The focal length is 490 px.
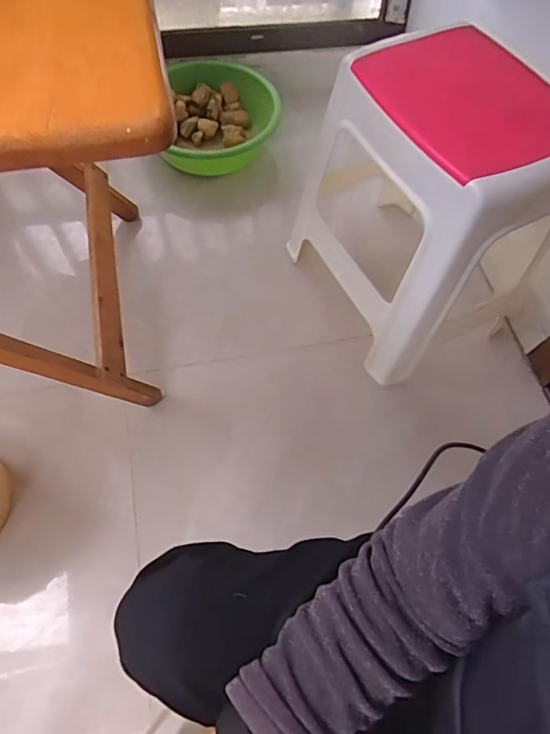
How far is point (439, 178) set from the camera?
0.606 m

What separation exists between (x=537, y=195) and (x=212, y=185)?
91.9cm

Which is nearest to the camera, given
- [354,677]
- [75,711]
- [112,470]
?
[354,677]

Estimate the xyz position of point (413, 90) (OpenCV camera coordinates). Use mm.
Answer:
(196, -393, 697)

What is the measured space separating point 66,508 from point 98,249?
17.12 inches

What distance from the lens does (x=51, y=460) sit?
830 mm

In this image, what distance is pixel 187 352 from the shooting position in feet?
3.123

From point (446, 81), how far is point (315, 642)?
2.389 feet

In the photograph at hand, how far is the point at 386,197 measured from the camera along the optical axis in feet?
3.568

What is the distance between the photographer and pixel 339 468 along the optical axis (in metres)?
0.869

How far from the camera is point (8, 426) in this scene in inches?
33.85

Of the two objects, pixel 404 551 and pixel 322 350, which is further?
pixel 322 350

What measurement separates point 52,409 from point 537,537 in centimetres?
83.1

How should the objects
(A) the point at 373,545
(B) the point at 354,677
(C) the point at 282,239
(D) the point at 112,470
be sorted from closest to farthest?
1. (B) the point at 354,677
2. (A) the point at 373,545
3. (D) the point at 112,470
4. (C) the point at 282,239

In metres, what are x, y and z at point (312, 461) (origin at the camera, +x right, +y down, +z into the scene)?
(0.066, 0.166, 0.873)

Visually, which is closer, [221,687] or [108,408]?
[221,687]

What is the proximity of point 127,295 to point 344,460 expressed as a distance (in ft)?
1.674

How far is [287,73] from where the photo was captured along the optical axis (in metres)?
1.211

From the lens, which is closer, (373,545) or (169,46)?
(373,545)

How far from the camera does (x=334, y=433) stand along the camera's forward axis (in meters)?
0.874

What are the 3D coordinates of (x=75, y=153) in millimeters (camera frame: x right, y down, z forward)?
(-103, -110, 253)

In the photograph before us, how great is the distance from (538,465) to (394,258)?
2.829 ft

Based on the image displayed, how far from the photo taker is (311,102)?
4.244 feet
